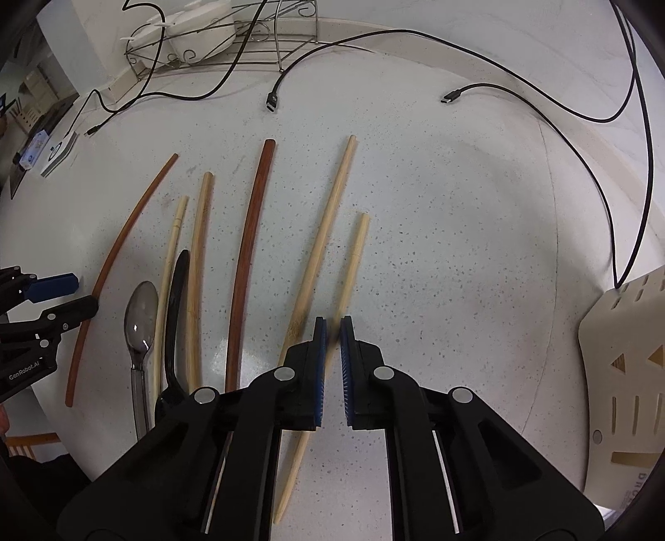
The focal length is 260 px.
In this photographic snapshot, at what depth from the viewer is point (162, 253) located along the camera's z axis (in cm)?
15.0

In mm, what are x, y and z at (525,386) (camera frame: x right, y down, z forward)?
(126, 80, 115)

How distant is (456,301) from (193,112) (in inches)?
11.19

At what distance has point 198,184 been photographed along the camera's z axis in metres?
0.167

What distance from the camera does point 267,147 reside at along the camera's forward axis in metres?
0.172

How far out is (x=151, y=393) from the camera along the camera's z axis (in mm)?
118

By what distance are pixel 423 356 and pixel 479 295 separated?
51mm

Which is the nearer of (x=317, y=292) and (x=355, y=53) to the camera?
(x=317, y=292)

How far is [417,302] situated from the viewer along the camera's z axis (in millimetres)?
137

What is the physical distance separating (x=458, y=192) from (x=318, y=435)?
7.01 inches

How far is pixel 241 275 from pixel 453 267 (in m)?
0.126

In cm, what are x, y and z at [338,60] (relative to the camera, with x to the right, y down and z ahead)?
(0.9, -23.0, 22.4)

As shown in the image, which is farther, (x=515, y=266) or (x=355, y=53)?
(x=355, y=53)

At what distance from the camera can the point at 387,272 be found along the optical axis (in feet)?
0.469

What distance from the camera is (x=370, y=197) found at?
0.524 feet

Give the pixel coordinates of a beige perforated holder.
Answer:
(624, 354)

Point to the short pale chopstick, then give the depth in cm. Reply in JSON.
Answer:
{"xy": [353, 266], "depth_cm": 14.4}

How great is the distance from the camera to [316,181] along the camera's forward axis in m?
0.165

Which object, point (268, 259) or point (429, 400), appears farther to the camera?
point (268, 259)

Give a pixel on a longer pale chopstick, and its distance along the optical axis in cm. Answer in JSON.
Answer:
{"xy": [324, 232], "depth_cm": 15.0}
